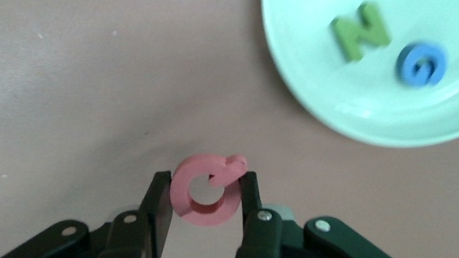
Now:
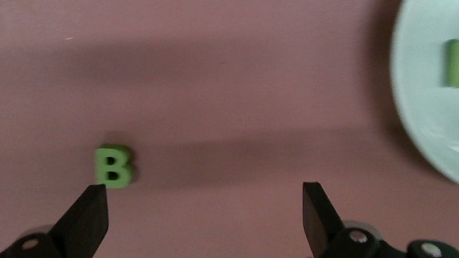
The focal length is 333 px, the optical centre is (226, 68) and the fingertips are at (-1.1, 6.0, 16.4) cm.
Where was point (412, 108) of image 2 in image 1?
[325, 98]
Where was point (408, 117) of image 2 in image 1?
[315, 106]
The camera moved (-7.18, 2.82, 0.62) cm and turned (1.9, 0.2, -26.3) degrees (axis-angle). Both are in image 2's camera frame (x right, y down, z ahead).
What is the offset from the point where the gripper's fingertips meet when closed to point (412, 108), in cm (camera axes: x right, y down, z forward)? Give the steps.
Same point in image 1: (325, 98)
Lens distortion: small
Corrected for the turn = (325, 98) rotated by (-1.9, -0.2, 26.3) degrees = (298, 150)
Parallax in x = 298 − 412 = -114 px
Pixels from centre = 298 − 226 = 72 px
Depth = (focal length × move right − pixels from centre × move ahead) ÷ parallax = (333 × (-7.18) − 72 × 0.62) ÷ (-114) = (-2390.94 − 44.64) ÷ (-114) = -2435.58 ÷ (-114) = 21.4 cm
Right of the camera = (x − centre x) × depth ÷ focal length = (412 − 226) × 21.4 ÷ 333 = 12.0 cm
Down from the camera = (y − centre y) × depth ÷ focal length = (108 − 68) × 21.4 ÷ 333 = 2.6 cm
From the fingertips = (right, down, depth) − fingertips = (12.0, 2.6, 21.4) − (-1.1, 6.0, 16.4) = (13.1, -3.4, 5.0) cm
If I closed now, would that point be between the fingertips? no
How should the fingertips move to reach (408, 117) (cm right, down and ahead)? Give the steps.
Same point in image 1: (315, 106)
Lens distortion: small
Corrected for the turn = (315, 106) rotated by (-1.9, -0.2, 26.3) degrees = (286, 152)
Parallax in x = 286 − 408 = -122 px
Pixels from centre = 286 − 226 = 60 px
Depth = (focal length × move right − pixels from centre × move ahead) ÷ parallax = (333 × (-7.18) − 60 × 0.62) ÷ (-122) = (-2390.94 − 37.2) ÷ (-122) = -2428.14 ÷ (-122) = 19.9 cm
Right of the camera = (x − centre x) × depth ÷ focal length = (408 − 226) × 19.9 ÷ 333 = 10.9 cm
Down from the camera = (y − centre y) × depth ÷ focal length = (117 − 68) × 19.9 ÷ 333 = 2.9 cm
From the fingertips = (right, down, depth) − fingertips = (10.9, 2.9, 19.9) − (-1.1, 6.0, 16.4) = (12.0, -3.1, 3.5) cm
If I closed now, would that point be between the fingertips? no
